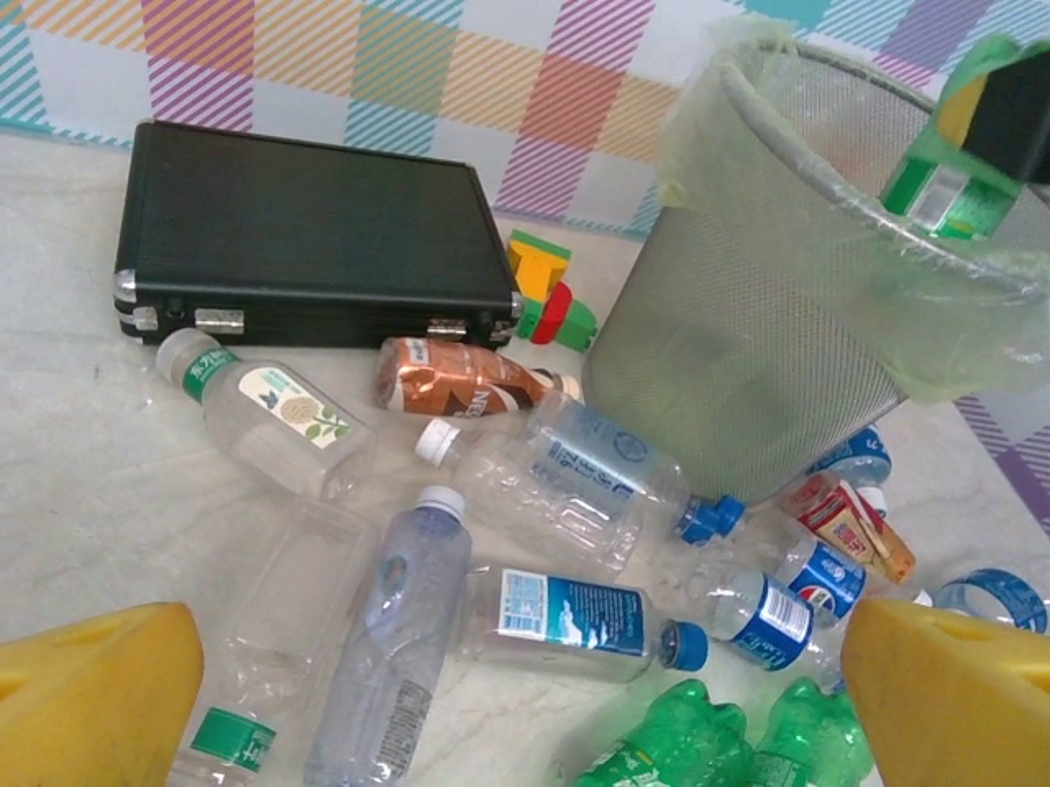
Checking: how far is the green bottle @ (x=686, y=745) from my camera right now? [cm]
35.3cm.
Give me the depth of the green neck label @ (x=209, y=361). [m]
Approximately 0.425m.
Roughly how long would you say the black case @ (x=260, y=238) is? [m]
close to 0.290m
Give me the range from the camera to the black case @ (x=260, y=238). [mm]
480mm, roughly.
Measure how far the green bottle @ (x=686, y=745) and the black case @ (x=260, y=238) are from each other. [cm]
Around 44.0cm, point to point.
